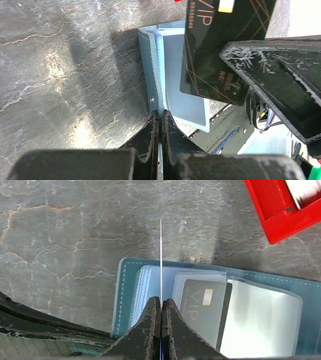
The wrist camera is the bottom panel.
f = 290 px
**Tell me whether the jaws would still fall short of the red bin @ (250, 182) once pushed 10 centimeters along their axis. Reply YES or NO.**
NO

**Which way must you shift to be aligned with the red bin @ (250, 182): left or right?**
Right

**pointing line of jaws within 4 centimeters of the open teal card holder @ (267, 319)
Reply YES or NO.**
NO

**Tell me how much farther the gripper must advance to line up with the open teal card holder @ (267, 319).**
1.8 centimeters

